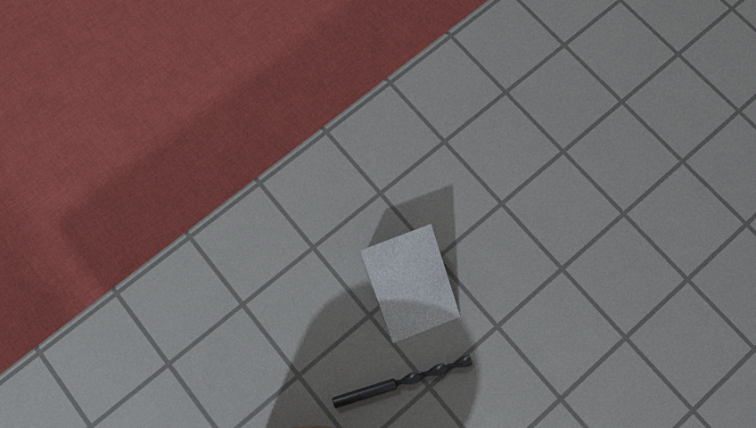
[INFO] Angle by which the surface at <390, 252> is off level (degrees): 29
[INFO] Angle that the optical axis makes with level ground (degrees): 75
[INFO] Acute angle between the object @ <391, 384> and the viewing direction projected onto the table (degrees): 72
